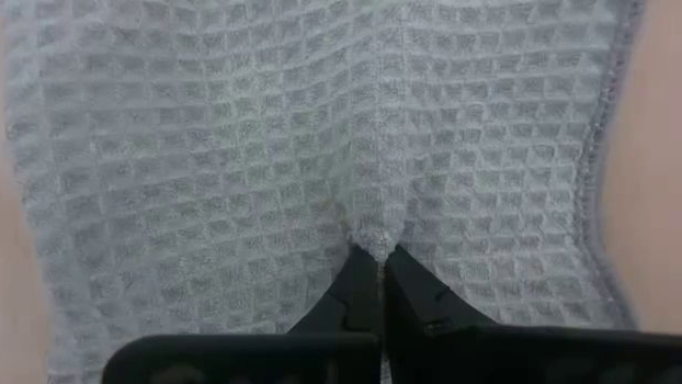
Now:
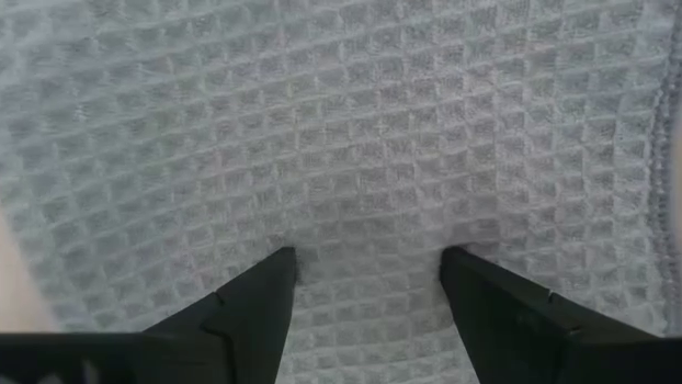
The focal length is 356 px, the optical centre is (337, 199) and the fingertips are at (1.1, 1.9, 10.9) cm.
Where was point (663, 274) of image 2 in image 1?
[601, 292]
